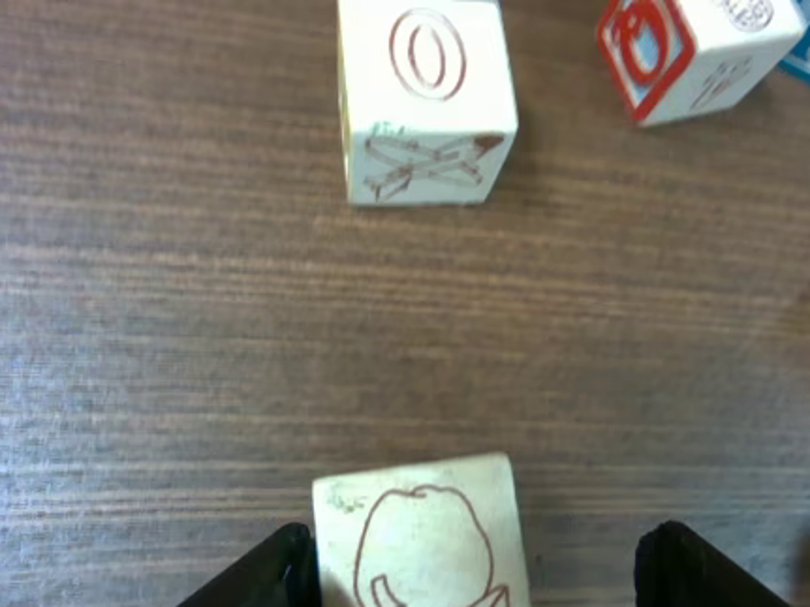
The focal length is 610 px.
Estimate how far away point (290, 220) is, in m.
0.129
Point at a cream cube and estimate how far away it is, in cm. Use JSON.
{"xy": [427, 106], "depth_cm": 11.0}
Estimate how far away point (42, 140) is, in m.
0.122
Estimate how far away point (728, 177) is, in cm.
15.8
